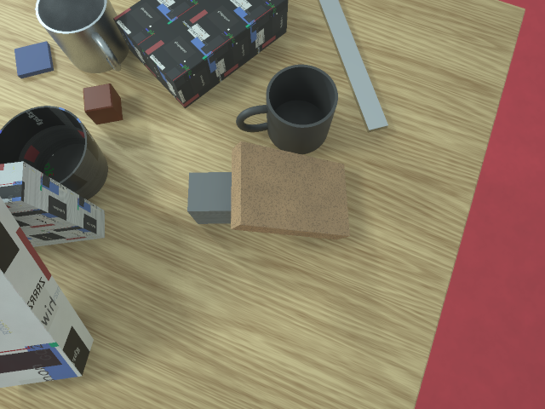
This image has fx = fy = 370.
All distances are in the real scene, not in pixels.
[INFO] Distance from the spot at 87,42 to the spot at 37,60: 11 cm
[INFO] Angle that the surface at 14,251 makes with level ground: 90 degrees
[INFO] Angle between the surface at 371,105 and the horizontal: 0 degrees
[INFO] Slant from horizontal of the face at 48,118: 84 degrees
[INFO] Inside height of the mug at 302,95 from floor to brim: 7 cm
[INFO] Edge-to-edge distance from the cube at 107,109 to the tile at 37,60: 8 cm
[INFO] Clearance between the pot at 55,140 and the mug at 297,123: 17 cm
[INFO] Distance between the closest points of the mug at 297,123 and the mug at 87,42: 18 cm
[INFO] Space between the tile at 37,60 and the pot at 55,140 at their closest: 12 cm
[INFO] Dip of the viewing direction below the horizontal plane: 74 degrees
